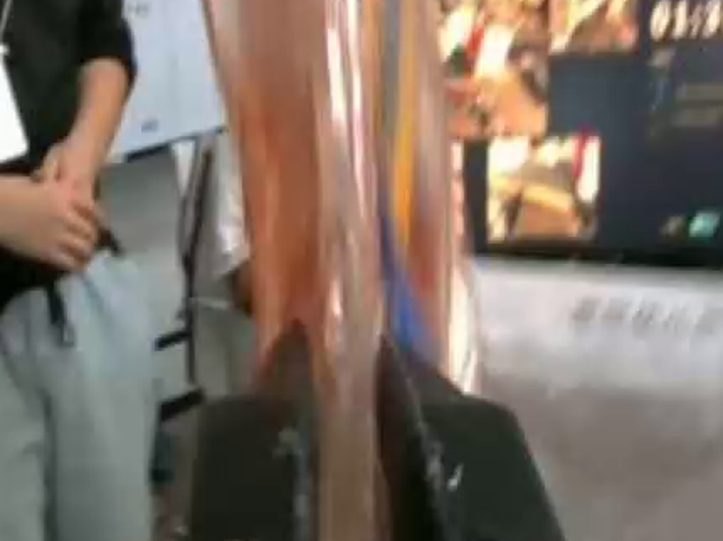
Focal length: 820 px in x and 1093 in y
Question: Find the depth of the red-tinted tray at (x=316, y=37). Round it. Spell it out.
Answer: fourteen centimetres

Question: Judge whether pixel (x=693, y=4) lies more than 200 centimetres away from the camera. (yes/no)
Answer: no

Question: Distance of pixel (x=705, y=180) from the lens? Round it. Spell it out.
Answer: one hundred twenty-eight centimetres

Question: nearer the camera? pixel (x=501, y=111) or pixel (x=634, y=412)
Answer: pixel (x=634, y=412)

Question: How far does the red-tinted tray at (x=316, y=37) sit from pixel (x=705, y=180)? Round it. Spell it out.
Answer: one hundred twenty-five centimetres

